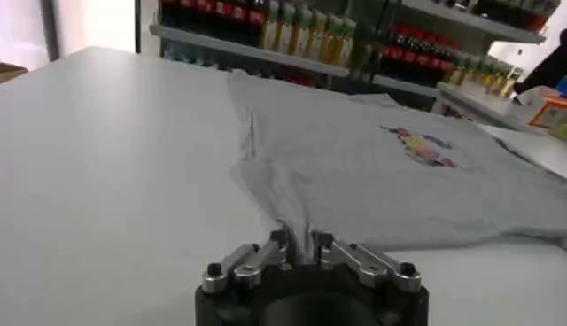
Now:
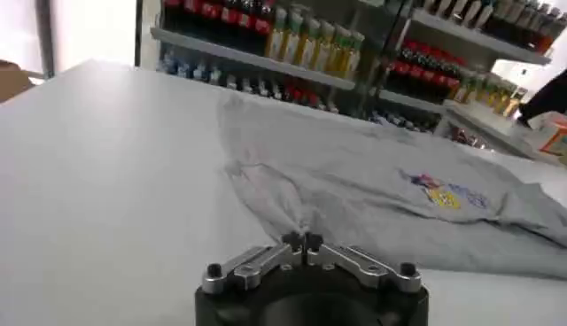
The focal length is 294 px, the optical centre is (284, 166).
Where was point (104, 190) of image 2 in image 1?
[106, 141]
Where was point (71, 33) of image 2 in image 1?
[75, 35]
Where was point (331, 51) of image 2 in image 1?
[324, 40]
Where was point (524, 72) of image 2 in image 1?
[520, 52]
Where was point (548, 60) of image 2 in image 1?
[543, 38]
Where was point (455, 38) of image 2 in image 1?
[449, 22]
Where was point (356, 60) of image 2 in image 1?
[349, 47]
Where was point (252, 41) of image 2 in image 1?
[248, 33]
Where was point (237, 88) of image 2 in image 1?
hidden
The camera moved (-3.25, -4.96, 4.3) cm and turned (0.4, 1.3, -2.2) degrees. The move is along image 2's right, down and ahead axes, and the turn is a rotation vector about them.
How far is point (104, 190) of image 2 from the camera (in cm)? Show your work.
Same point in image 1: (106, 141)
Lens distortion: small
With the camera's turn undone = (106, 141) rotated by (-0.4, -1.3, 2.2) degrees = (98, 136)
Disparity in y = 136 − 190 = -54 px
Pixels from centre = 136 − 166 = -30 px
Depth = (focal length × move down − pixels from centre × move ahead) ÷ disparity = (294 × (-4.96) − (-30) × 4.3) ÷ (-54) = (-1458.24 − (-129)) ÷ (-54) = -1329.24 ÷ (-54) = 24.6 cm
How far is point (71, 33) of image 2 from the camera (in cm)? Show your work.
Same point in image 1: (75, 35)
Lens distortion: small
With the camera's turn undone = (75, 35) rotated by (-0.4, -1.3, 2.2) degrees = (71, 27)
Disparity in y = 27 − 33 = -6 px, too small to triangulate
Depth by eye ≈ 162.1 cm
